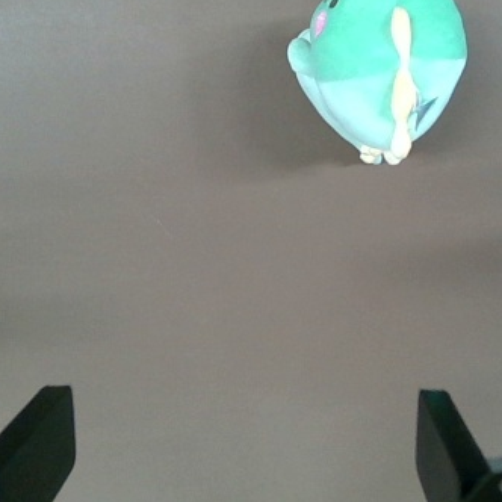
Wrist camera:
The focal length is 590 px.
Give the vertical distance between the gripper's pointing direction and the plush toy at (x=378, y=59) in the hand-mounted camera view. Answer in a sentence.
In the eye-in-hand camera, the up/down gap between the gripper's aim and the plush toy at (x=378, y=59) is 11.7 cm up.

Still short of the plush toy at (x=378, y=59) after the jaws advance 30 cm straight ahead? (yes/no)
no

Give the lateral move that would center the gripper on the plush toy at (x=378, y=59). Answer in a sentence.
The lateral offset of the plush toy at (x=378, y=59) from the gripper fingertips is 6.8 cm to the right.

